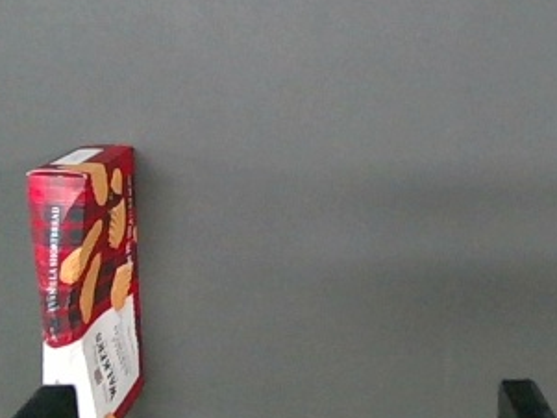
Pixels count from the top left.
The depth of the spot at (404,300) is 56.3 cm.
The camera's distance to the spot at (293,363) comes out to 58.0 cm.
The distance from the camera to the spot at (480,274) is 55.3 cm.
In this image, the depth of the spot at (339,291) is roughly 56.4 cm.
